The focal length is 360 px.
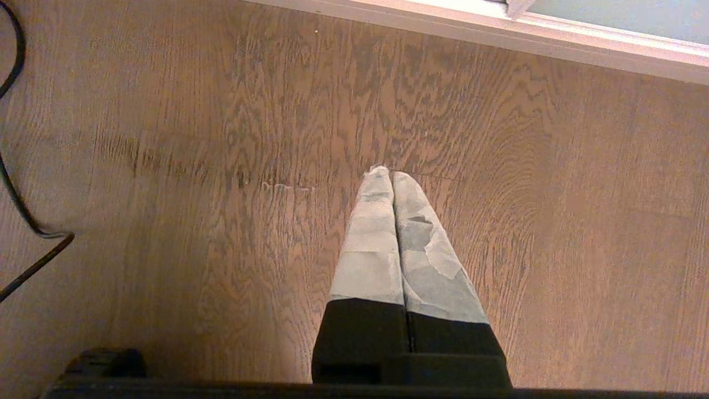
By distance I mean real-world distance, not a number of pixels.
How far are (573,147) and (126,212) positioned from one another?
69.8 cm

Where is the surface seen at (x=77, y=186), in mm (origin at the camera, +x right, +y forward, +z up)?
(-424, 537, 21)

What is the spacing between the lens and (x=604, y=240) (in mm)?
561

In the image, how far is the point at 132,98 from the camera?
53.3cm

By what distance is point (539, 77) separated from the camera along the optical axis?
1.797 ft

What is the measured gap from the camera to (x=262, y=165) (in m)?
0.54

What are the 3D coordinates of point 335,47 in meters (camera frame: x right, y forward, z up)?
(-0.031, 0.539, 0.230)

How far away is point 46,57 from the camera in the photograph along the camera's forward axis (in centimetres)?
52.7

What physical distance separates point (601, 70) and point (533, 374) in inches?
19.36

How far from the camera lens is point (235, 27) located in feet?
1.75

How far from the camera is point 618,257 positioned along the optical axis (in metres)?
0.56

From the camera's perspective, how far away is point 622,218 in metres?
0.56

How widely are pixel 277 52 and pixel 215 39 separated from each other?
9.5cm

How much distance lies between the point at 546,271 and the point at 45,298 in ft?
2.56

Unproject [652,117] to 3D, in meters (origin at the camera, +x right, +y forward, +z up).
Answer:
(0.470, 0.556, 0.130)

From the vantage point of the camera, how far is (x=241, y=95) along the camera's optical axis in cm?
53.8

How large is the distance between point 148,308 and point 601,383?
0.72 m

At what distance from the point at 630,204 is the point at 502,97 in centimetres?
26.8
